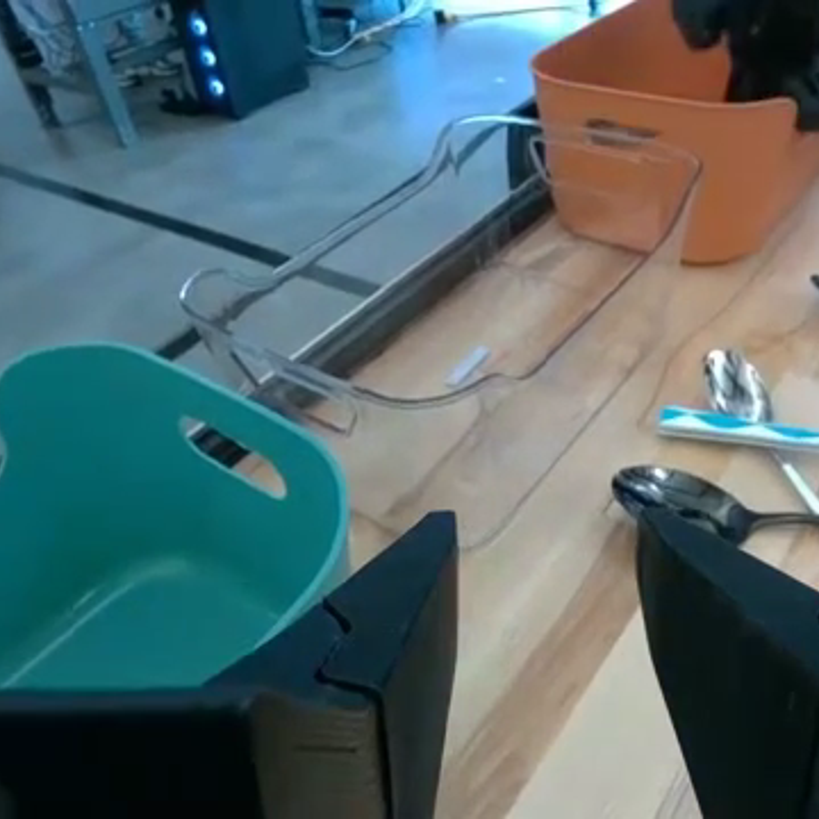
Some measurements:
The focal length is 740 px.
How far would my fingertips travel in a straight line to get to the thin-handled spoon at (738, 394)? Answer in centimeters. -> 30.9
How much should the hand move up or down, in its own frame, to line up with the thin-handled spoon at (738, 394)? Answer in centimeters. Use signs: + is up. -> -6.6
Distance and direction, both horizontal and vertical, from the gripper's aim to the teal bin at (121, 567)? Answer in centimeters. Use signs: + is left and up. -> (18.0, -13.0)
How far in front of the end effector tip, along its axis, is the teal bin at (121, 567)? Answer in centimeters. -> 20.4
